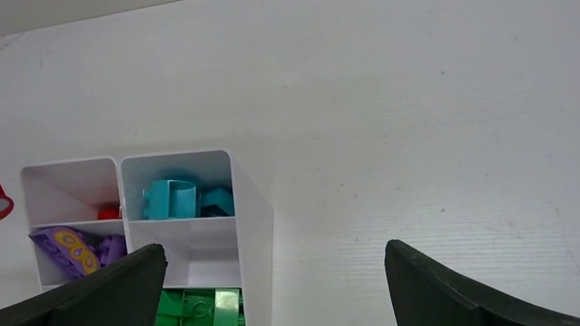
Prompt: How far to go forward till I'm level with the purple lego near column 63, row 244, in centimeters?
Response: 9.8cm.

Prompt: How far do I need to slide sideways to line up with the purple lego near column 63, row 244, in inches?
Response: 7.2in left.

